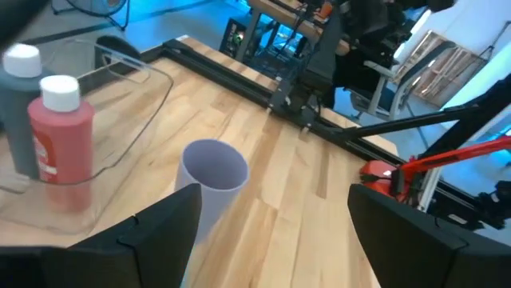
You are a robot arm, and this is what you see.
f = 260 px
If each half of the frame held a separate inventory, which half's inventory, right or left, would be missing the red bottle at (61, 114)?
right
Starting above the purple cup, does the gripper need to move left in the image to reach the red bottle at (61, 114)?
yes
